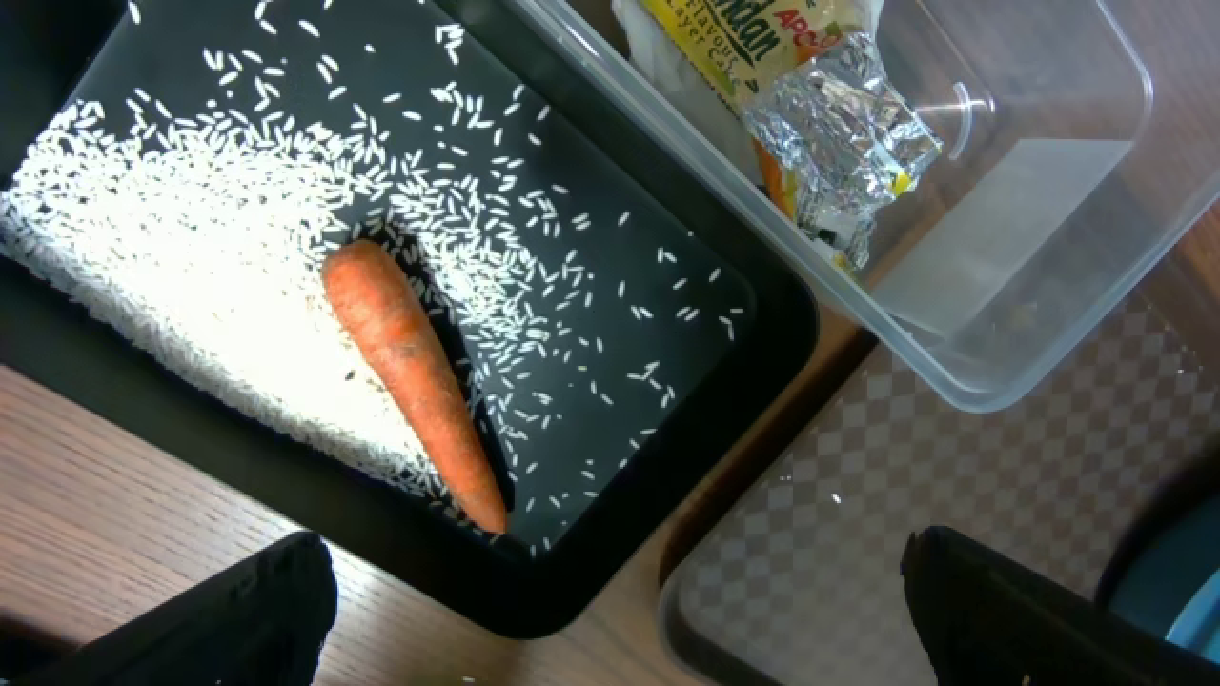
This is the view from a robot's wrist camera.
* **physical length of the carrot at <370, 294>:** 13 cm
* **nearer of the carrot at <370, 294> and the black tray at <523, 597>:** the carrot
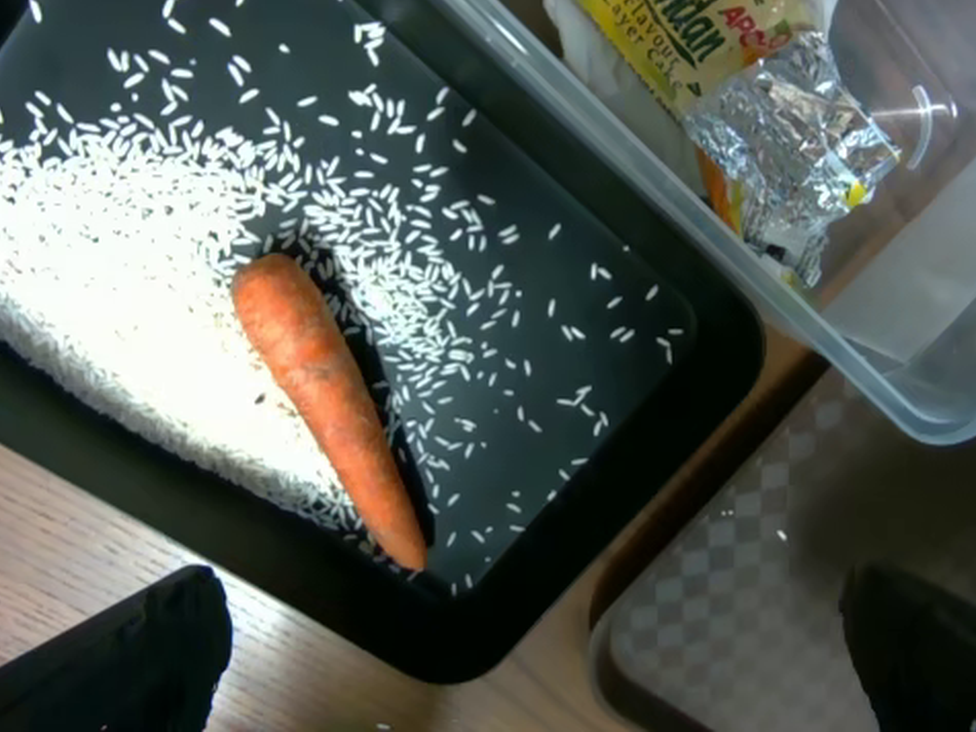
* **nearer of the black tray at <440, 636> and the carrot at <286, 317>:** the carrot
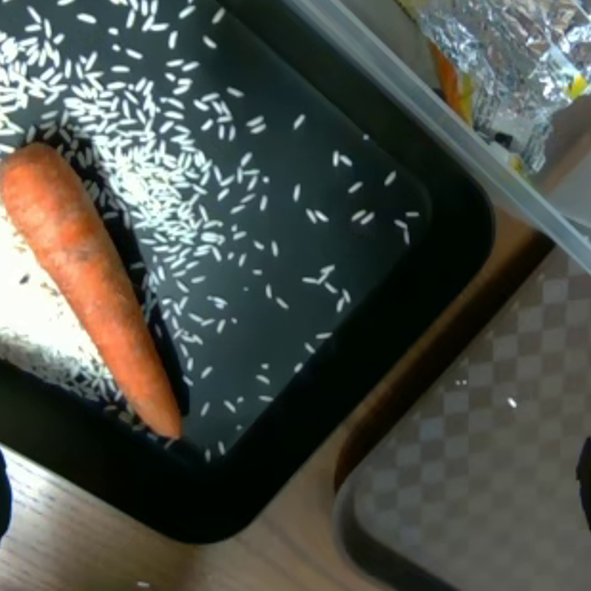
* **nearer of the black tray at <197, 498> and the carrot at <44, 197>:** the carrot
